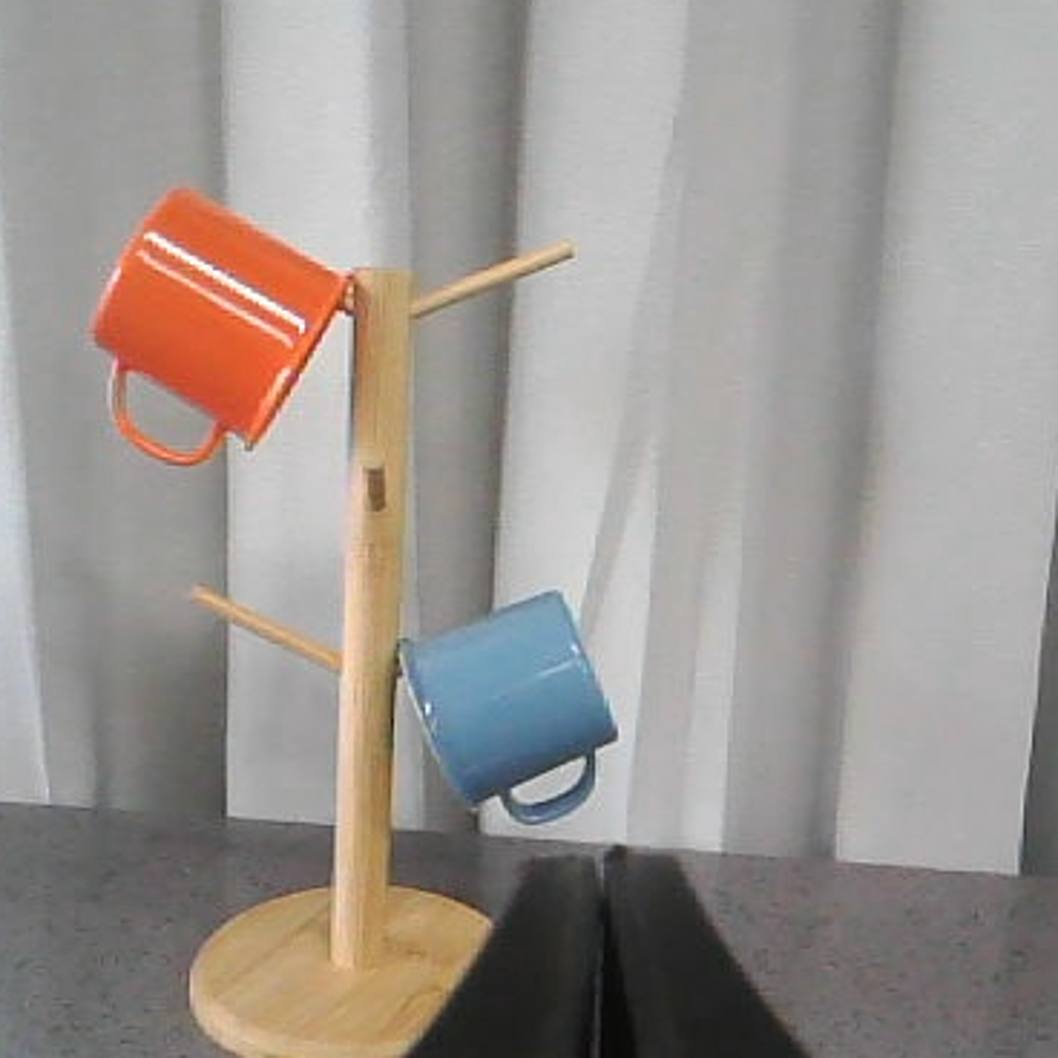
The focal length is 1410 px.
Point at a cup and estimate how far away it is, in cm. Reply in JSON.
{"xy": [217, 306], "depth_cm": 48.9}
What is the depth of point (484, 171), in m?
0.677
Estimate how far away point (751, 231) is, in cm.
64.8
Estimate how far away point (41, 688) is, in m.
0.712
